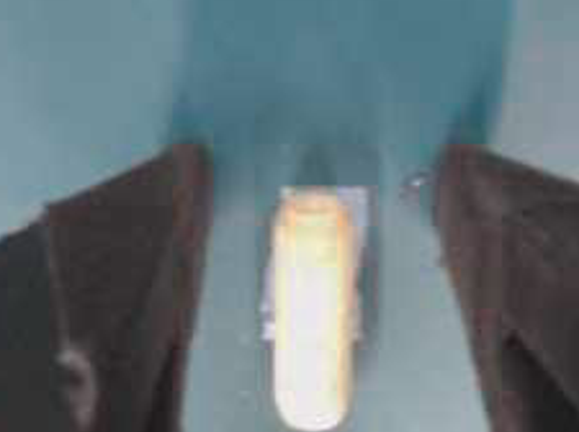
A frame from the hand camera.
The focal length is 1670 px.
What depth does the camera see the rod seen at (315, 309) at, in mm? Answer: I'd estimate 158 mm.
